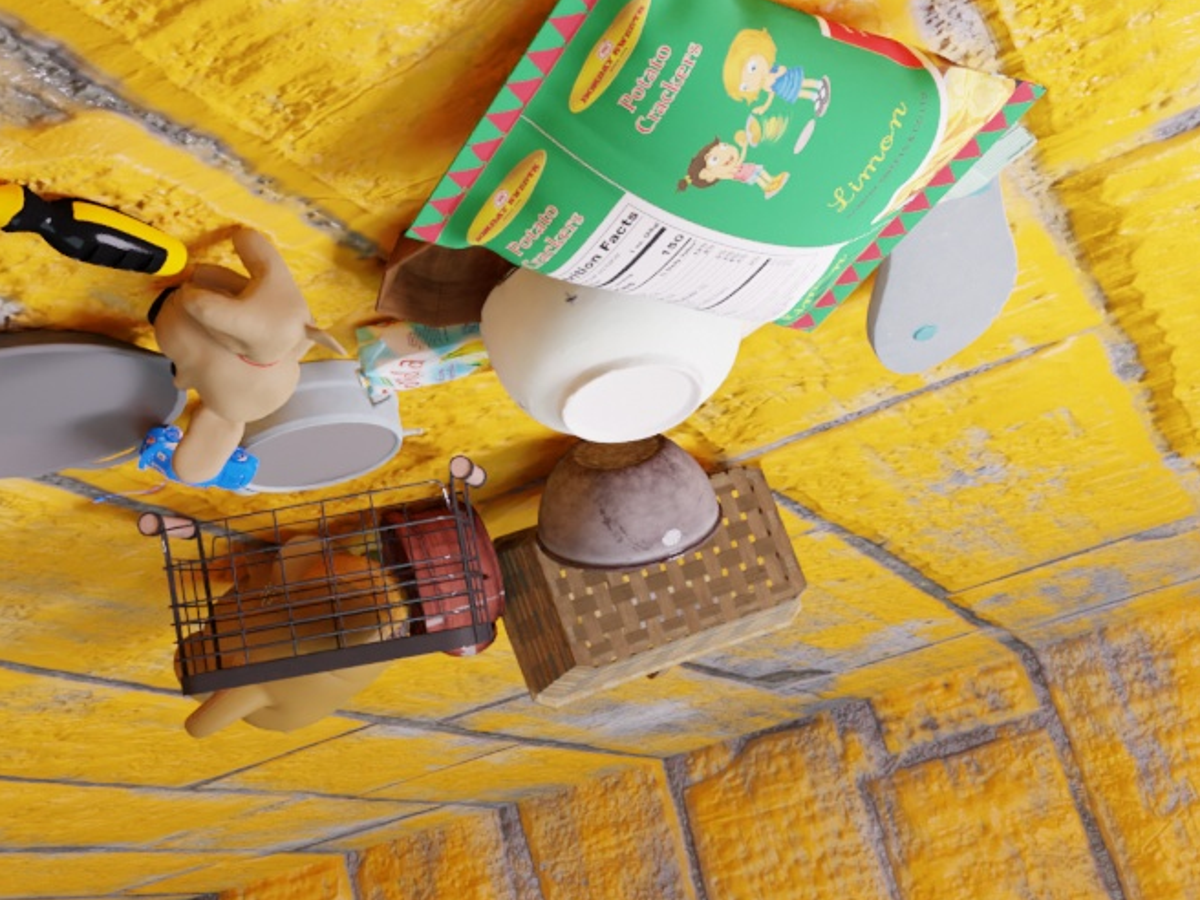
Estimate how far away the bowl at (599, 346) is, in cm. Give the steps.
Opposite edges: (482, 313), (730, 372)
Physical span across the view ~ 14.7 cm
Apparent span = sqrt((730 - 482)**2 + (372 - 313)**2) = 255 px
Focal length ~ 1680 px
Depth = focal length * physical span / apparent span = 1680 * 14.7 / 255 = 96.8 cm
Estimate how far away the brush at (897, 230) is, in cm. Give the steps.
Opposite edges: (796, 327), (1020, 124)
Physical span across the view ~ 17.6 cm
Apparent span = sqrt((1020 - 796)**2 + (327 - 124)**2) = 302 px
Depth = focal length * physical span / apparent span = 1680 * 17.6 / 302 = 97.9 cm
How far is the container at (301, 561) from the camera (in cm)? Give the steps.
Opposite edges: (170, 610), (496, 550)
Physical span across the view ~ 24.0 cm
Apparent span = sqrt((496 - 170)**2 + (610 - 550)**2) = 331 px
Depth = focal length * physical span / apparent span = 1680 * 24.0 / 331 = 121.8 cm
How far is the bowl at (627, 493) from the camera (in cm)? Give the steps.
Opposite edges: (538, 509), (720, 509)
Physical span across the view ~ 13.9 cm
Apparent span = 720 - 538 = 182 px
Depth = focal length * physical span / apparent span = 1680 * 13.9 / 182 = 128.3 cm
